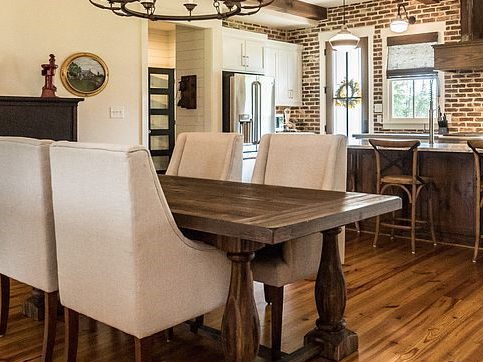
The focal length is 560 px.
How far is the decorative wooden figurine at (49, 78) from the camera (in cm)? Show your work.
Edge pixels: (49, 54), (49, 97)
Physical span ~ 37.6 cm
Span in pixels = 97 - 54 = 43 px
Distance from the camera = focal length * physical span / span in pixels = 560 * 37.6 / 43 = 489.7 cm
